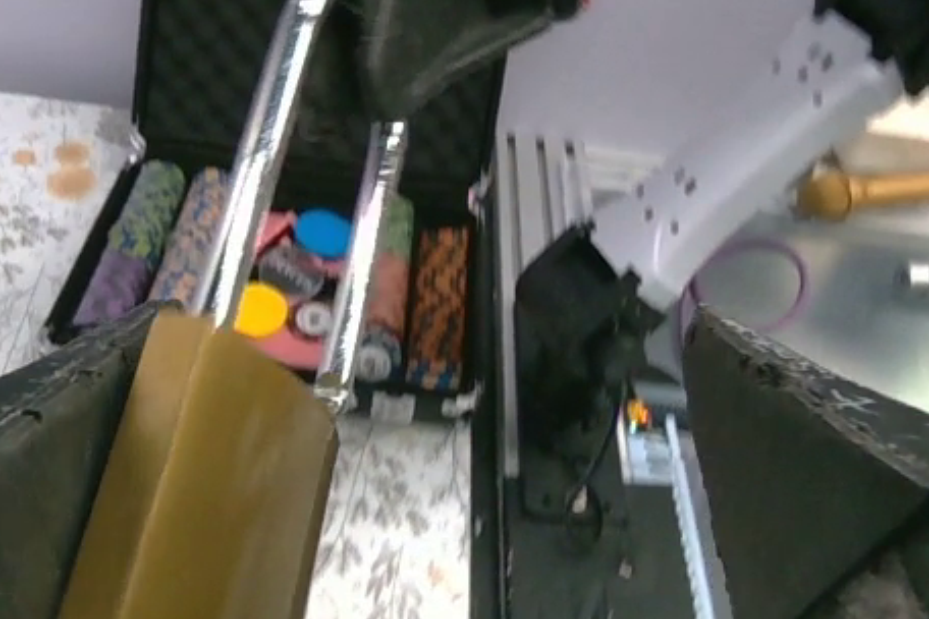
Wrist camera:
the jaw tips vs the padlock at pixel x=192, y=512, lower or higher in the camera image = higher
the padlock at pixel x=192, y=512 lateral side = left
